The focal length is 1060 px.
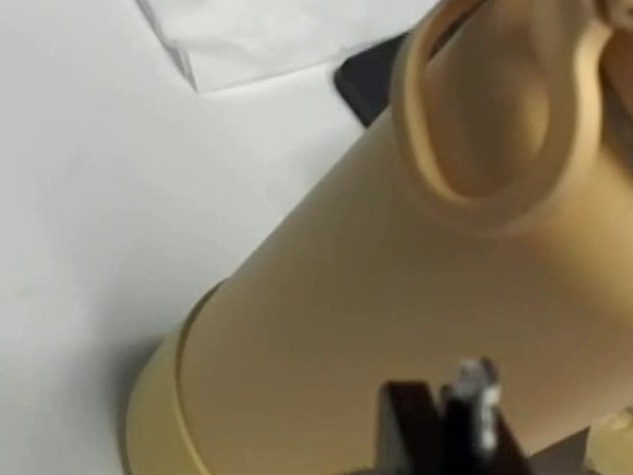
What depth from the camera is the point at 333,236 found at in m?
0.242

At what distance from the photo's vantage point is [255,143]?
44.1cm

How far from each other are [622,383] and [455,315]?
0.122 ft

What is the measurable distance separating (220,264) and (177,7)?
12.0 cm

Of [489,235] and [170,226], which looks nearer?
[489,235]

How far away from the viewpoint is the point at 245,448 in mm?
285

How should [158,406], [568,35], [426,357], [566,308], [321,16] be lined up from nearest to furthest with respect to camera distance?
[568,35] → [566,308] → [426,357] → [158,406] → [321,16]

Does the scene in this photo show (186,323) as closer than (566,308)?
No

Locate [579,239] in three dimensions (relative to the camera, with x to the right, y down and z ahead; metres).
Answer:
(0.047, 0.001, 0.195)

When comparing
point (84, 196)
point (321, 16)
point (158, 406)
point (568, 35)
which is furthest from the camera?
point (321, 16)

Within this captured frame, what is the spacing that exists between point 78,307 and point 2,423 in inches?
2.05

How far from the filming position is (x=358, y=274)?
23.3 cm

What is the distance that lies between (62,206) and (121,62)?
0.077 meters

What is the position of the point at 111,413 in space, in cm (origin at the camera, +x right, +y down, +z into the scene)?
(-6.9, 5.9, 34.5)

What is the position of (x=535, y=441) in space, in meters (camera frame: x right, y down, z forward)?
(0.051, 0.048, 0.249)

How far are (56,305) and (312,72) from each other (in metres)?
0.178

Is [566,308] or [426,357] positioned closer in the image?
[566,308]

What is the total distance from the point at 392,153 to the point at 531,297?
4.2cm

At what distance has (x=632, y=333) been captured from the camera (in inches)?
8.06

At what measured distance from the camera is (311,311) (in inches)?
9.83

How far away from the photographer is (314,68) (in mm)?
480

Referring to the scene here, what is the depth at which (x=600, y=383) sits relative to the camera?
22.0cm

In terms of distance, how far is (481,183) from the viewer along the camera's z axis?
0.202m
